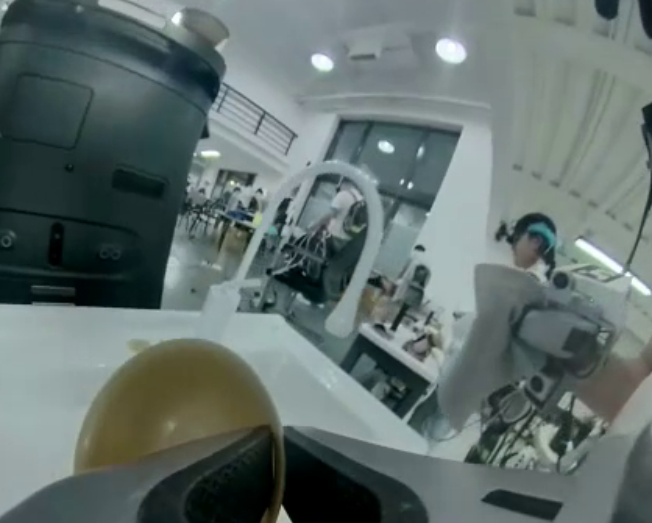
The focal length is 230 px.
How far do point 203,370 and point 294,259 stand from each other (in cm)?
161.3

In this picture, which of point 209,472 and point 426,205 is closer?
point 209,472

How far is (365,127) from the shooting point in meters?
6.220

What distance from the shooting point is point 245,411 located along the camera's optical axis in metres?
0.099

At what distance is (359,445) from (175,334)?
0.400m

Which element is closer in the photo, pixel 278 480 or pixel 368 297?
pixel 278 480

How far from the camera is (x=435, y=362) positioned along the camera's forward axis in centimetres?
100.5

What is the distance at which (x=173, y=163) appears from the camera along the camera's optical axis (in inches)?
18.39

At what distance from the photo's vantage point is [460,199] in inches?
169.70

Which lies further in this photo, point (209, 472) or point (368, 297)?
point (368, 297)

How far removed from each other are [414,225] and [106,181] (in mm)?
5250

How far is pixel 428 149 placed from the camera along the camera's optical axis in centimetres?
516.1

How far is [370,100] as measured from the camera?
5297 mm

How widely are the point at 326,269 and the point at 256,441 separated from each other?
1512mm

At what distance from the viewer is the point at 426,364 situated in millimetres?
942

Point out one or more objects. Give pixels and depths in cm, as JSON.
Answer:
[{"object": "brown bowl", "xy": [161, 406], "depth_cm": 9.7}]

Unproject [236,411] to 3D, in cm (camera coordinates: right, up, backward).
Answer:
(-4.5, -7.8, -10.1)

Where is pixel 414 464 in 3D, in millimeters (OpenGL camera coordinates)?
(33, -63, -60)
